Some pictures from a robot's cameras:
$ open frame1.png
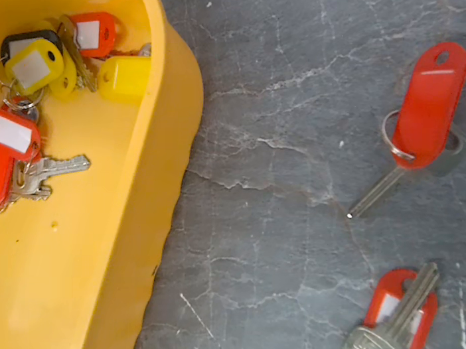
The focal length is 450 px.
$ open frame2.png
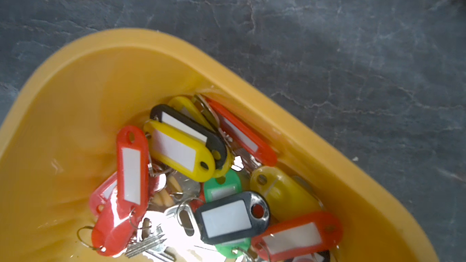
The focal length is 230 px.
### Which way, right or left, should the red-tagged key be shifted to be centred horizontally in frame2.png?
left

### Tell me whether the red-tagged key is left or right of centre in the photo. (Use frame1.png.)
left

